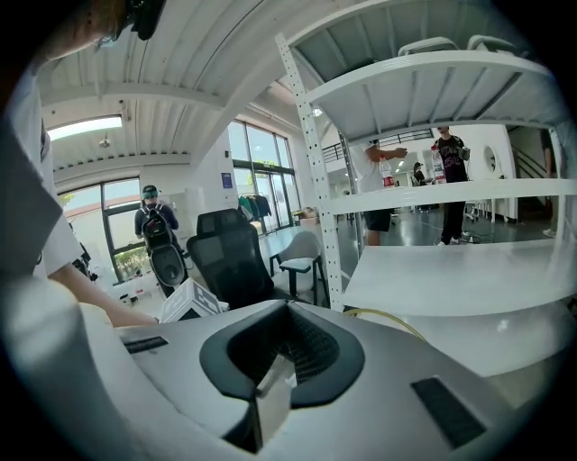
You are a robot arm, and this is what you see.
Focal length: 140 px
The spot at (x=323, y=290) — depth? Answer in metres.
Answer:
1.23 meters
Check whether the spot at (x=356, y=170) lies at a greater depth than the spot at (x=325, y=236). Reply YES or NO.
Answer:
YES
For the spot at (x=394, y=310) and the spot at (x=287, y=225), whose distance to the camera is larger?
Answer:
the spot at (x=287, y=225)
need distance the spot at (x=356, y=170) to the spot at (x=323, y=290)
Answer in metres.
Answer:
1.09 meters
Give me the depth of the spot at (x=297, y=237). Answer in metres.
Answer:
1.41 meters
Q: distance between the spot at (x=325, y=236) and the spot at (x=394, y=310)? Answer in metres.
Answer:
0.37 meters
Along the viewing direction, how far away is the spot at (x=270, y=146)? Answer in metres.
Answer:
5.08 meters
